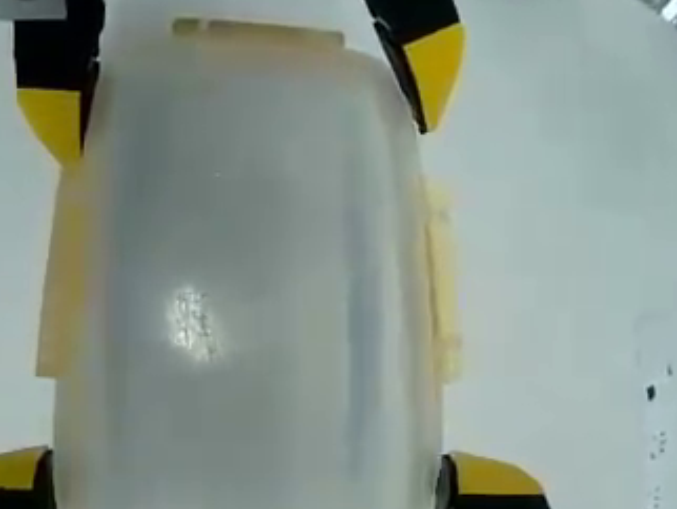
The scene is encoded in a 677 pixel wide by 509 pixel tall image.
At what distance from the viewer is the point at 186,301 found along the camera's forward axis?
14.8 centimetres

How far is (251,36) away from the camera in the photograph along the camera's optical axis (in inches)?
6.82

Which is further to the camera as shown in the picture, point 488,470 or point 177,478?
point 177,478

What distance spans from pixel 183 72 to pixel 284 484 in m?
0.164

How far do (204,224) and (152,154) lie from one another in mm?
34

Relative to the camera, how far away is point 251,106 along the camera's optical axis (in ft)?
0.558

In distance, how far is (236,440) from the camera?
0.452ft

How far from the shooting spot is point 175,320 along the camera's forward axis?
14.5 centimetres

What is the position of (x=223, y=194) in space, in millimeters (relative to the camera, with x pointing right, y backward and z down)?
(-42, -160, -22)

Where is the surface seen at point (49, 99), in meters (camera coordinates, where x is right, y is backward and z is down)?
(-0.082, -0.103, -0.046)

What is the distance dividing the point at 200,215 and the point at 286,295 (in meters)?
0.043

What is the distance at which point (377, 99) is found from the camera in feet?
0.604

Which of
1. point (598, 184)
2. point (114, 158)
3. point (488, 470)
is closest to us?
point (488, 470)

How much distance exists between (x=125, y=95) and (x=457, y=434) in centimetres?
21.1

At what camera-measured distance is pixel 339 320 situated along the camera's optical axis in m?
0.160

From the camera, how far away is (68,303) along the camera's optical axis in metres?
0.133

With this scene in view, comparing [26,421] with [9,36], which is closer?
[26,421]

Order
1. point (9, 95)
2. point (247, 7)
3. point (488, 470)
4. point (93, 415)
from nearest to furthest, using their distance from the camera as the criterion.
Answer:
point (488, 470) → point (93, 415) → point (9, 95) → point (247, 7)

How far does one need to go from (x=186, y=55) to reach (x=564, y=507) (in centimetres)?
30.6

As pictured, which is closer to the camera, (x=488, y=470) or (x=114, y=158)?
(x=488, y=470)

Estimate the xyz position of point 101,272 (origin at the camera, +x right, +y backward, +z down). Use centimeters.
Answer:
(-8.2, -13.9, 0.7)

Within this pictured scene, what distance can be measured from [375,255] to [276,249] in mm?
38

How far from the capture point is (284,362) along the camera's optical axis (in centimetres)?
15.0
